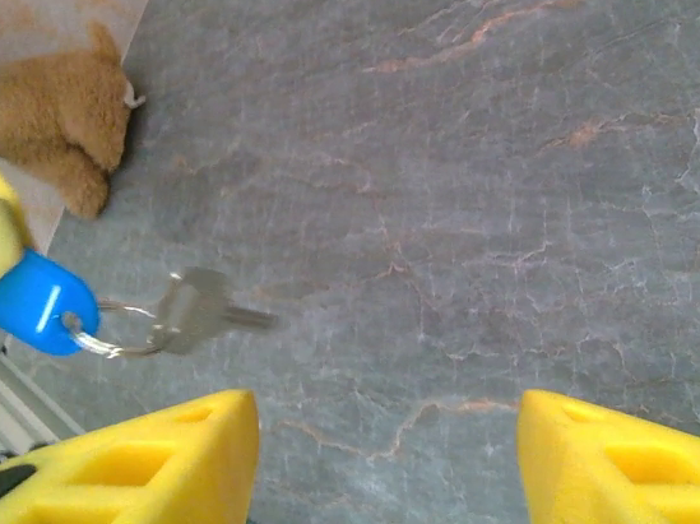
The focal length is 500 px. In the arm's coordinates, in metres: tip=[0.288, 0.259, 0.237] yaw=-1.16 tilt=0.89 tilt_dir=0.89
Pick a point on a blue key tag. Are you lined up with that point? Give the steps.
Blue key tag: at (28, 301)
Spot straight below the gripper: (583, 393)
Error right in the image ~ -0.077 m
Error up in the image ~ 0.023 m
Image right, in the arm's axes = (cos(yaw), sin(yaw)) = (cos(-1.16), sin(-1.16)) = (0.399, -0.917)
Image up, in the arm's axes = (-sin(yaw), cos(yaw)) = (0.917, 0.399)
Move = error right * image right + error up * image up = -0.077 * (0.399, -0.917) + 0.023 * (0.917, 0.399) = (-0.010, 0.080) m
Target = tip + move = (0.288, 0.259) + (-0.010, 0.080) = (0.278, 0.339) m
Distance to move = sqrt((-0.010)**2 + 0.080**2) = 0.081 m
Lined up (within 0.02 m)? 0.081 >= 0.02, so no
